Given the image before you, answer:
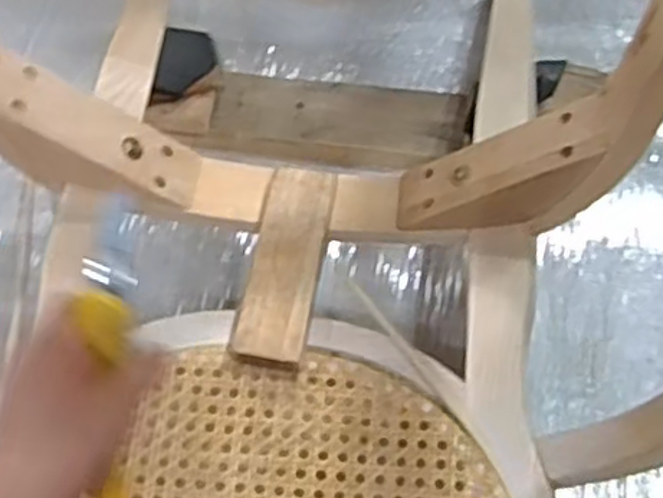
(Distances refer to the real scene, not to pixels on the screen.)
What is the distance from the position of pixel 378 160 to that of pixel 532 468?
1.245 ft

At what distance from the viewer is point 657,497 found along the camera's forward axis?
0.681 metres

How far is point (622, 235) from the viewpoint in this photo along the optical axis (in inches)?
32.18

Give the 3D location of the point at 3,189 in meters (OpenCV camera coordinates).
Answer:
(-0.326, -0.059, 0.850)

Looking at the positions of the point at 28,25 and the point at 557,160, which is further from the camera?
the point at 28,25

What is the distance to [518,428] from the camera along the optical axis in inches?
23.14

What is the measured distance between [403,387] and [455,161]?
179 millimetres

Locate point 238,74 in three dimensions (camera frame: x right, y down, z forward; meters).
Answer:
(-0.096, -0.180, 0.876)

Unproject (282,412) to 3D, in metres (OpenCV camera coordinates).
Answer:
(-0.035, 0.119, 0.619)

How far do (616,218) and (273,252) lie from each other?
0.374m

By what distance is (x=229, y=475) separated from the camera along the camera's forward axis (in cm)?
60.5

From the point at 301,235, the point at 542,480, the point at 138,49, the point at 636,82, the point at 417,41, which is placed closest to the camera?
the point at 636,82

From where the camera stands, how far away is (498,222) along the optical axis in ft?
2.112

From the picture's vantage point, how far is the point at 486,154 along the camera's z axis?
2.103 ft

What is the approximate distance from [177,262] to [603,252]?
0.399 metres

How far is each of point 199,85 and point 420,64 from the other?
0.795ft

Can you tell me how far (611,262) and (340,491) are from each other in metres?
0.353

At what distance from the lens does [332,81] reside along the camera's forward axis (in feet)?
2.993

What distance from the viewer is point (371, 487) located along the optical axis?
0.595m

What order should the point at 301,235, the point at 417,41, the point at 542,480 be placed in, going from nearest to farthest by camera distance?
the point at 542,480, the point at 301,235, the point at 417,41

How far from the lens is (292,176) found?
0.682 metres

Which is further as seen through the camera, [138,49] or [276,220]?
[138,49]
